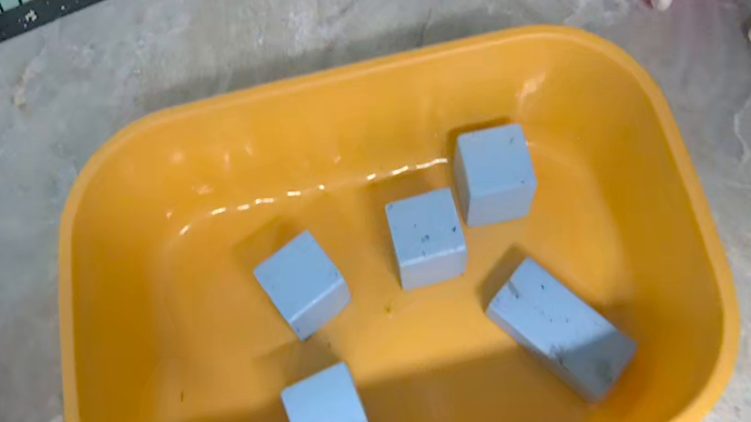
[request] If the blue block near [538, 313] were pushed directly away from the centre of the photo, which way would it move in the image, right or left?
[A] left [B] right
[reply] [B] right
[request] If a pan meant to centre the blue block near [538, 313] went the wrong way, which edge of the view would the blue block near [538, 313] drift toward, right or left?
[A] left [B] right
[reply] [B] right
